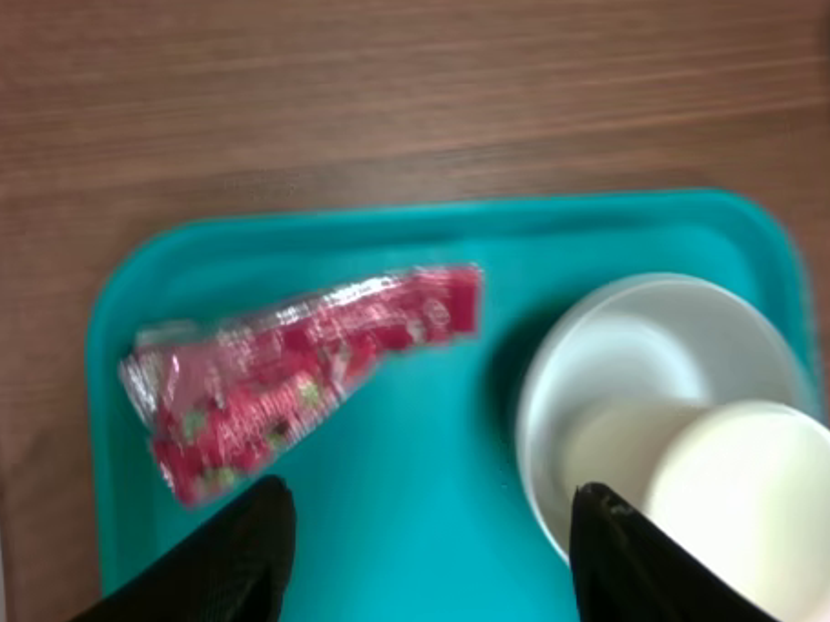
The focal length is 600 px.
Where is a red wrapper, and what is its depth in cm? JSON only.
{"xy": [234, 393], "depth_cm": 21.7}
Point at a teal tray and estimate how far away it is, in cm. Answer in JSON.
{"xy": [424, 549], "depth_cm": 24.3}
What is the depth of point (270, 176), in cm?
24.2
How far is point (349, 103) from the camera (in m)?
0.250
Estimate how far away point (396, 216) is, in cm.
23.4
